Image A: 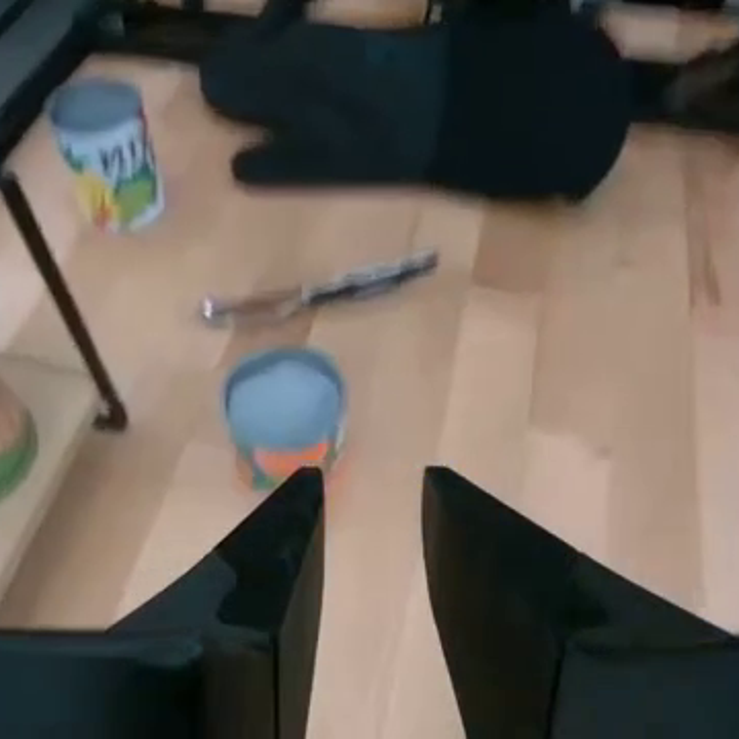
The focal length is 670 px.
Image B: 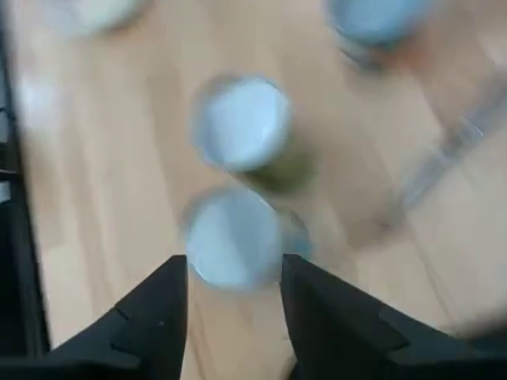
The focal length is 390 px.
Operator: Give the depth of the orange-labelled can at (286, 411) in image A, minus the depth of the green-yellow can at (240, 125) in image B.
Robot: 75 mm
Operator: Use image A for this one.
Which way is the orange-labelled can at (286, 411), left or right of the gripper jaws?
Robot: left
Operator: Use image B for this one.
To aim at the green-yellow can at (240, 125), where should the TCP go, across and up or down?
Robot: 16 mm right; 17 mm up
